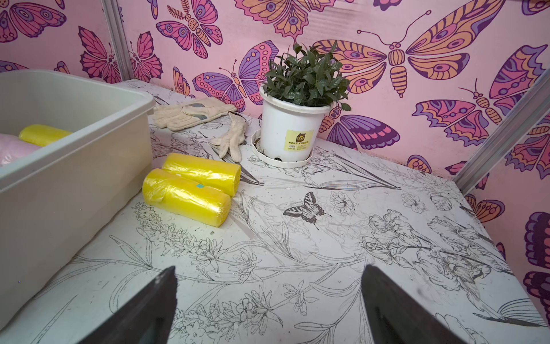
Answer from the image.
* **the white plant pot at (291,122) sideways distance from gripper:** 4.0 cm right.
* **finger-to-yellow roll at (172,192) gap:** 24.8 cm.
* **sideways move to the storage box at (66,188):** 20.9 cm left.
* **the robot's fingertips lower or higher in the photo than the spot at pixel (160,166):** Lower.
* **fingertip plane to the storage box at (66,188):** 10.3 cm.
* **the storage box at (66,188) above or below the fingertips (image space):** Above.
